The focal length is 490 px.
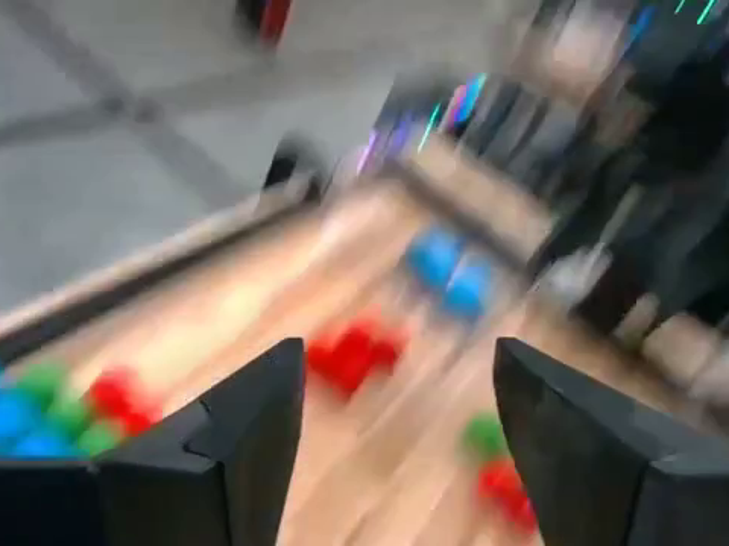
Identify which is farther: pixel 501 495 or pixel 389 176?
pixel 389 176

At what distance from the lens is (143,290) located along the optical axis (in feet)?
1.48

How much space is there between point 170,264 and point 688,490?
0.48m

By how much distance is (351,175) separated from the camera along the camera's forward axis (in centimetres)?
68.7

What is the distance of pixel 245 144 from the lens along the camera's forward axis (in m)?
2.13

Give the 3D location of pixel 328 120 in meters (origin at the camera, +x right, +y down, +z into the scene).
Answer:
(-0.181, -0.773, 2.497)

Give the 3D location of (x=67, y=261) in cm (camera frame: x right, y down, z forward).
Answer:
(-88.4, -3.4, 144.7)

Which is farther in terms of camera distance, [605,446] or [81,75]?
[81,75]

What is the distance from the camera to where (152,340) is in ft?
1.40

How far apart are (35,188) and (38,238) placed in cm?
22.5

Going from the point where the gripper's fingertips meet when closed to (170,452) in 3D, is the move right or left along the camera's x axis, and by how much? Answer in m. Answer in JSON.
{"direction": "left", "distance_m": 0.032}

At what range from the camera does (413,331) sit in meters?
0.55

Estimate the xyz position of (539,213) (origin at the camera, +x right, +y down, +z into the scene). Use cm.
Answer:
(28.4, -9.7, 80.0)

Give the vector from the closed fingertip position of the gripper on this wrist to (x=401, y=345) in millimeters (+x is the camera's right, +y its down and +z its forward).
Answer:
(30, 55, 404)

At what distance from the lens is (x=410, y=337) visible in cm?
53.8

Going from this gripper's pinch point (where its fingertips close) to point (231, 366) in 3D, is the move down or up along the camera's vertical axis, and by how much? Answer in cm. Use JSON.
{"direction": "down", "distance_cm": 6.4}

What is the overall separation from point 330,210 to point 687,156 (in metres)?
0.42

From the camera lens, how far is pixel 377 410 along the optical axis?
46.3 centimetres

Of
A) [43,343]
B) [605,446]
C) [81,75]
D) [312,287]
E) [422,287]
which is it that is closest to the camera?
[605,446]

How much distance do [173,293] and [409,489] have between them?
0.28 meters

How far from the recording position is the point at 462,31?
4.15 m

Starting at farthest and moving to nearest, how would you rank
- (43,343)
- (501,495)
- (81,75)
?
(81,75) → (501,495) → (43,343)

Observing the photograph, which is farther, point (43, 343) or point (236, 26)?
point (236, 26)

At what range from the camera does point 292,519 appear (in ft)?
1.22

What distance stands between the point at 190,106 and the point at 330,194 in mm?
1789

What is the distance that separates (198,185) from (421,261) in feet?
4.81

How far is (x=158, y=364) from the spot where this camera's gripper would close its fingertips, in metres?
0.36
